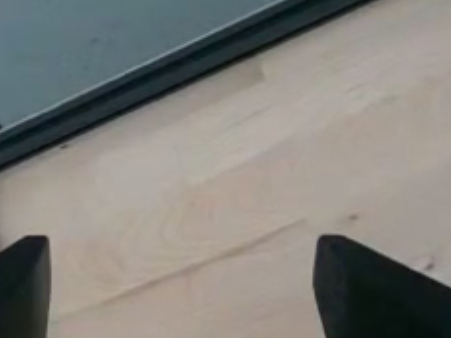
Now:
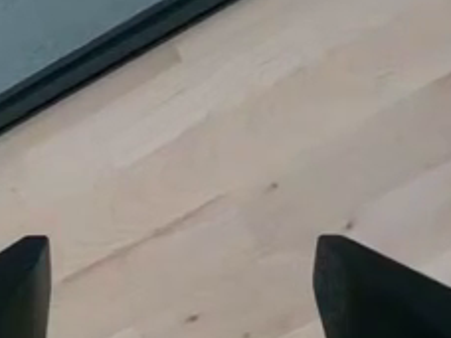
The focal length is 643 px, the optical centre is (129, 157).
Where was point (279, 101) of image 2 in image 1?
[366, 130]
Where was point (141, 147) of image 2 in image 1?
[217, 164]
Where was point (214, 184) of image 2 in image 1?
[291, 210]
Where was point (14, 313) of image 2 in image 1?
on the gripper
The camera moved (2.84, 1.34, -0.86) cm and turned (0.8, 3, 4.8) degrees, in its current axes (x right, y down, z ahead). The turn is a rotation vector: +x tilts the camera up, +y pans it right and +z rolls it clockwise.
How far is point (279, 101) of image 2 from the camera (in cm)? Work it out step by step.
Same point in image 1: (366, 130)
Lens distortion: small
Corrected for the turn = (366, 130) rotated by (-0.8, -3, -4.8) degrees = (326, 121)
Disparity in x = 326 - 279 = 47 px
Pixels from centre = 326 - 129 = 197 px
Depth = (focal length · move right - pixels from centre · move ahead) / disparity = (643 · 2.84 - 197 · (-0.86)) / 47 = (1826.12 - (-169.42)) / 47 = 1995.54 / 47 = 42.5 cm
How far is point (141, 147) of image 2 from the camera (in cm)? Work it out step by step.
Same point in image 1: (217, 164)
Lens distortion: small
Corrected for the turn = (217, 164) rotated by (-0.8, -3, -4.8) degrees = (184, 167)
Disparity in x = 184 - 141 = 43 px
Pixels from centre = 184 - 129 = 55 px
Depth = (focal length · move right - pixels from centre · move ahead) / disparity = (643 · 2.84 - 55 · (-0.86)) / 43 = (1826.12 - (-47.3)) / 43 = 1873.42 / 43 = 43.6 cm
